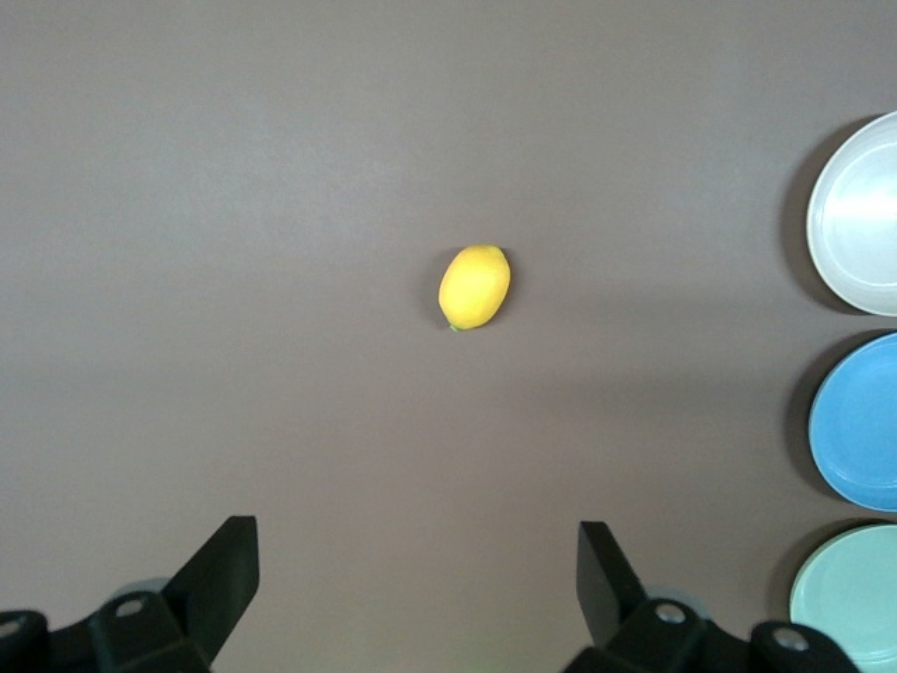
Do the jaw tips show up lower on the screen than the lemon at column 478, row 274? yes
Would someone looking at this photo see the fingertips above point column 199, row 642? yes
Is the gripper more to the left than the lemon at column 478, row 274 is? yes
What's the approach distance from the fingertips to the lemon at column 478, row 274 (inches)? 14.1in
